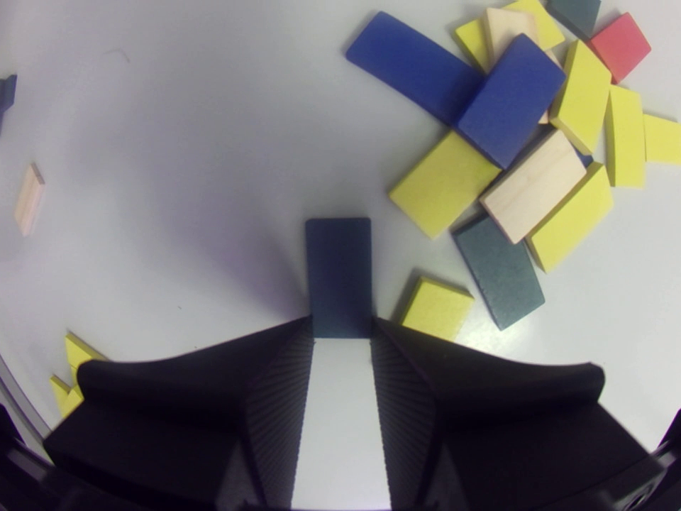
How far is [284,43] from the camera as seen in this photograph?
0.09 meters

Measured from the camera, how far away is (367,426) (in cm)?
13.1

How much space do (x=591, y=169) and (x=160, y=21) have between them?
0.588 feet

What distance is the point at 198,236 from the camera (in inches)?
4.52

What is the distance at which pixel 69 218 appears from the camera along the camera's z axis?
11.9 cm

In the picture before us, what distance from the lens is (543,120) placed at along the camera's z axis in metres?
0.09

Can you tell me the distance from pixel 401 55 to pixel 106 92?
125 millimetres

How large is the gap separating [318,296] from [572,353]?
11.8cm

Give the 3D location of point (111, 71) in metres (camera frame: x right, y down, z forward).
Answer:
(-0.103, -0.080, 0.100)

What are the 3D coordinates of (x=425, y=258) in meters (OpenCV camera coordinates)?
(0.029, 0.001, 0.110)

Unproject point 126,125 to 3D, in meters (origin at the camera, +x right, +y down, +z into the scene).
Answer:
(-0.090, -0.053, 0.106)

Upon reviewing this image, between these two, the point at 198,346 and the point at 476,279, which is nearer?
the point at 476,279

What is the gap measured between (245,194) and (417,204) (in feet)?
0.19

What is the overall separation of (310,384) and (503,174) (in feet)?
0.36

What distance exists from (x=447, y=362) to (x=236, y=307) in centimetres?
8.2

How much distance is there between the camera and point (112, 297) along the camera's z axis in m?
0.13

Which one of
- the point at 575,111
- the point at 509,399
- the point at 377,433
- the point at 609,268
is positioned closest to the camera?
the point at 509,399

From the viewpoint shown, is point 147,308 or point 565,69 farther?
point 147,308

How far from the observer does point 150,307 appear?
0.13 meters

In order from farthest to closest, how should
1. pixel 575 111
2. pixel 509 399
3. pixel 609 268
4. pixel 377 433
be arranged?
pixel 377 433
pixel 609 268
pixel 575 111
pixel 509 399

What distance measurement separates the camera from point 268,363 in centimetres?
7.1

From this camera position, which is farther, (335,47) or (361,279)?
(361,279)

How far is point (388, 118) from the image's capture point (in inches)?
3.89
